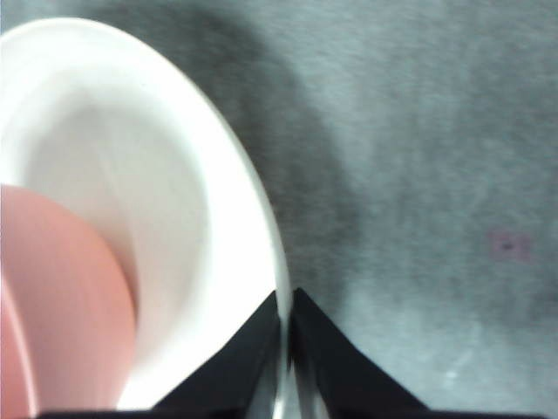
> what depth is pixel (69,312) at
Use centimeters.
~11.3 centimeters
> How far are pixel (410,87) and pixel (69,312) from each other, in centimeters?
~12.0 centimeters
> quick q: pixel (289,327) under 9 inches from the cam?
yes
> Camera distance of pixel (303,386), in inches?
~3.9 inches
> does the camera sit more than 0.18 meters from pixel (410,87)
no
